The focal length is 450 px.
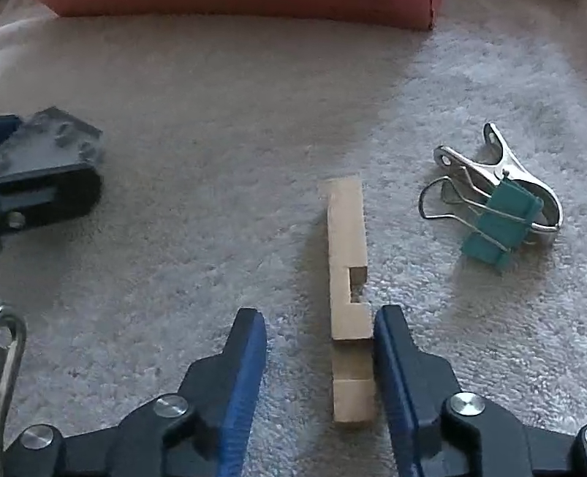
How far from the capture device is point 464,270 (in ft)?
0.43

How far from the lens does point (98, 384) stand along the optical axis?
0.13m

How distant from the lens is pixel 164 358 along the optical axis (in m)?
0.13

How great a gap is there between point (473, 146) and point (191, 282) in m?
0.11

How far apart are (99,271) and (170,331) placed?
40 millimetres

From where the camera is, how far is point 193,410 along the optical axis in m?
0.08

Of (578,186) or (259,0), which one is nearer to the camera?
(578,186)

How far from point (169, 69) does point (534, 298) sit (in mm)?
194

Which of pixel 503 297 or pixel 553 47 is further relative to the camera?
pixel 553 47

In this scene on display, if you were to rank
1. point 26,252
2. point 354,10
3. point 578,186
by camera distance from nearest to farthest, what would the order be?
point 578,186 → point 26,252 → point 354,10

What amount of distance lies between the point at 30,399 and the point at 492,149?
7.40 inches

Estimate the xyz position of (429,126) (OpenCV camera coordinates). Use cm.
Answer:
(5.3, -4.3, 16.6)

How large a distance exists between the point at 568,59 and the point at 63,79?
0.28 m

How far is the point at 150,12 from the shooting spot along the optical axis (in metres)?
0.25

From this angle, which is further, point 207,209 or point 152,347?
point 207,209

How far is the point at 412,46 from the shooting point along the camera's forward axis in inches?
7.67

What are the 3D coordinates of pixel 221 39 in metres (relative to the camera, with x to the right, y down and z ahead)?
(-0.039, -0.104, 0.219)

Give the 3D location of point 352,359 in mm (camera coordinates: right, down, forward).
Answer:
(15, 32, 116)

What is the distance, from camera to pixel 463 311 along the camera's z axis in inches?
4.93

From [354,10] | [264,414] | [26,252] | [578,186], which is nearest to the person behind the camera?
[264,414]

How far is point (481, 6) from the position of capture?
0.21m

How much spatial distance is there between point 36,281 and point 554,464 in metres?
0.17

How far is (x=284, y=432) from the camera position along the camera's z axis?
0.12 m
